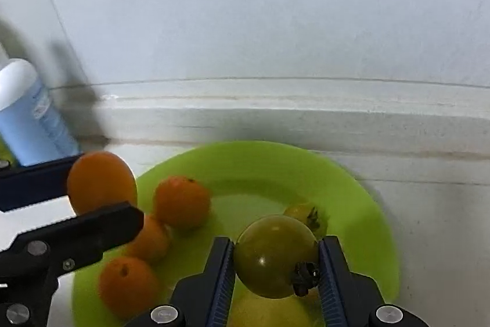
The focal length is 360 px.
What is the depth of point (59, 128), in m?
0.284
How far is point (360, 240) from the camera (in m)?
0.220
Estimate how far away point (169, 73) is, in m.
0.296
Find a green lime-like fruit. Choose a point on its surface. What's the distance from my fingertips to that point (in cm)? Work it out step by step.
Where the fingertips would meet: pixel (277, 248), depth: about 12.9 cm
Green lime-like fruit: pixel (271, 244), depth: about 10.8 cm
Forward = object depth - fingertip depth = 10.8 - 12.9 = -2.1 cm
Right of the fingertips: about -0.2 cm
Down from the fingertips: about -0.7 cm
Total distance = sqrt(forward^2 + right^2 + down^2) = sqrt((-2.1)^2 + (-0.2)^2 + (-0.7)^2) = 2.2 cm
